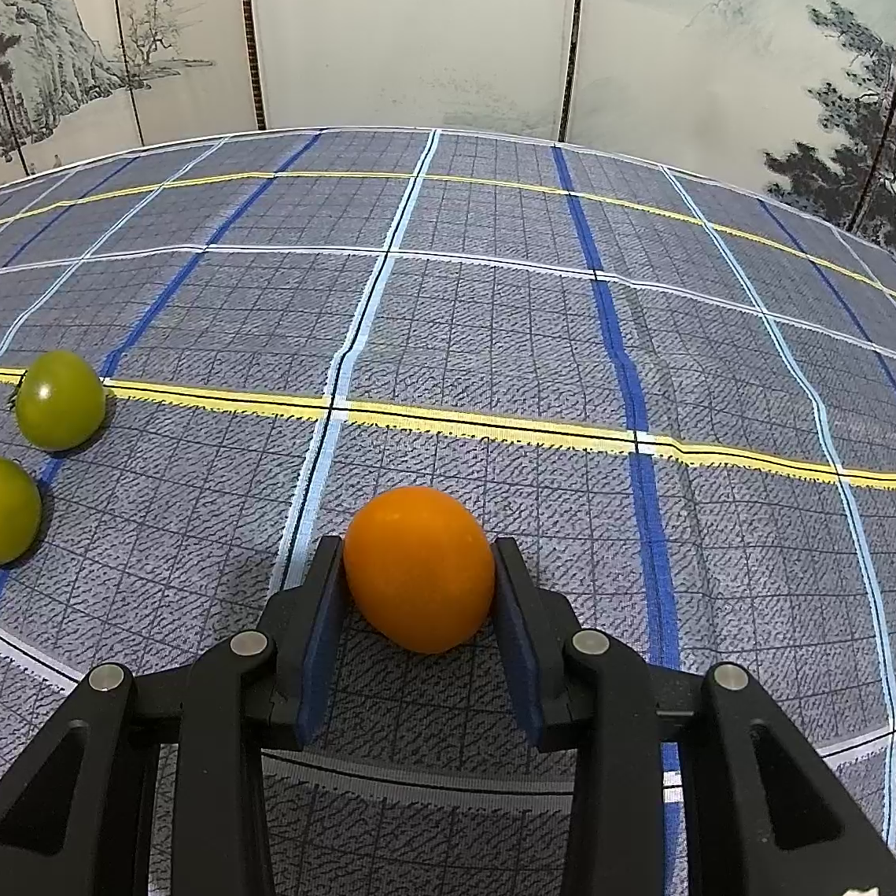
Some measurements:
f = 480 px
From the image, the width of the small orange fruit is estimated at 3.2 cm.
The distance between the lens and the small orange fruit is 9.8 cm.
The segment joining the small orange fruit seen at <418, 562> and the green tomato seen at <60, 399> has a length of 13.3 cm.
